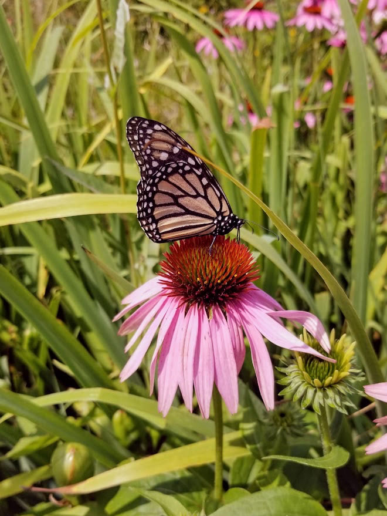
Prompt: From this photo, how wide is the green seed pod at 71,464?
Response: about 1.9 centimetres

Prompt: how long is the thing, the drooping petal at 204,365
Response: about 4.2 centimetres

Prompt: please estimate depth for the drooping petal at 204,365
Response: about 25.5 centimetres

